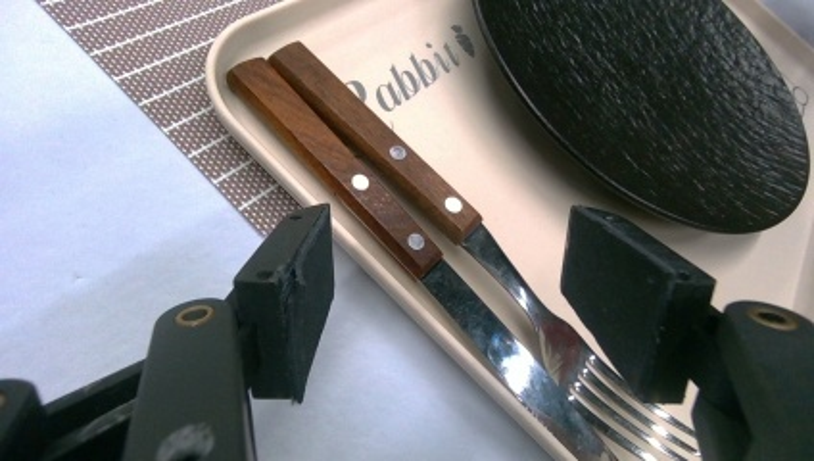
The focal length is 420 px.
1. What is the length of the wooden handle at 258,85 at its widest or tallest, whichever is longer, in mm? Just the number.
99
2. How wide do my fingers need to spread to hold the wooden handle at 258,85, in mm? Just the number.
14
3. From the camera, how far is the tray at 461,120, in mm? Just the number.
186
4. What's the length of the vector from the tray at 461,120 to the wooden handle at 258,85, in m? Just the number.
0.086
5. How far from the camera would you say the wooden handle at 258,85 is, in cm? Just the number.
14.7
